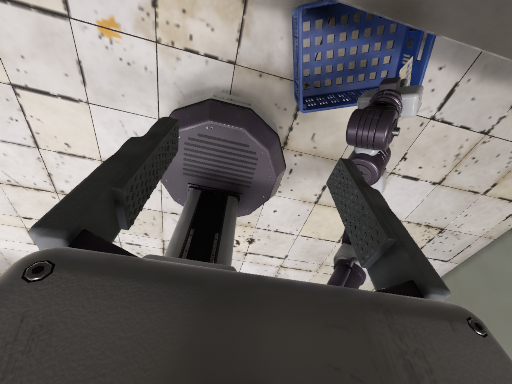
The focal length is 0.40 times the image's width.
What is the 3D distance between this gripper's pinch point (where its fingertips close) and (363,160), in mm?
337

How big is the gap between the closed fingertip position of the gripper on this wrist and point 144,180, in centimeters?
7.4

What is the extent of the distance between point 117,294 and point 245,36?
0.940m

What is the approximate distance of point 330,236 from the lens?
144.7 cm

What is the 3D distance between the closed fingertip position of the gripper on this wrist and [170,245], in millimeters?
607

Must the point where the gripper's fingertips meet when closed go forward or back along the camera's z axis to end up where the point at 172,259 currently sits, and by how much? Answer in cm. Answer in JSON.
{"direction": "forward", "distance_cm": 28.9}

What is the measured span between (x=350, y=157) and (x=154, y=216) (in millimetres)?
1250

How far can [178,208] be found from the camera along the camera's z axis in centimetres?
130.6

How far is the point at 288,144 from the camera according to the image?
1.038 metres

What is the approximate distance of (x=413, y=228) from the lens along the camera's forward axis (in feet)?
4.561

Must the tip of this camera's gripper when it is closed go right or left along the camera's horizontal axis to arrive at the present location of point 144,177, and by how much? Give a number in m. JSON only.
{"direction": "left", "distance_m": 0.051}

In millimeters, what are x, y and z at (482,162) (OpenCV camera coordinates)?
(1136, -148, 1087)

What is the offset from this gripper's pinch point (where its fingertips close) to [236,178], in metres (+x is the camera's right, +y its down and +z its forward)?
(-0.080, -0.029, 0.716)

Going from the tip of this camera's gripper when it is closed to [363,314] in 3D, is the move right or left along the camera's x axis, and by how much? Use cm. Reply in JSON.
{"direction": "right", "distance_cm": 2.1}

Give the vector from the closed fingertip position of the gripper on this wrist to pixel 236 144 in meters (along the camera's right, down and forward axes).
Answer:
(-0.071, -0.143, 0.624)

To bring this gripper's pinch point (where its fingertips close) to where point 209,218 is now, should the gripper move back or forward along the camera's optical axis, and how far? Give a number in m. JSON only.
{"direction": "forward", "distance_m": 0.625}

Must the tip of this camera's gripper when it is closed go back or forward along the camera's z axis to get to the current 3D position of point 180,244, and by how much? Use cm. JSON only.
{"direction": "forward", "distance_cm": 51.6}

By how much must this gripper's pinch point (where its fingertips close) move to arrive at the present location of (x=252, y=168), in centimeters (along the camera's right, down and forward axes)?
(-1.6, -6.5, 68.5)

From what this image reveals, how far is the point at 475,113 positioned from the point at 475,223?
0.801 m

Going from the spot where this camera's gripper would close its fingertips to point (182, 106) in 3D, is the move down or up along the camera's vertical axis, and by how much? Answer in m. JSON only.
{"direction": "up", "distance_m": 0.287}
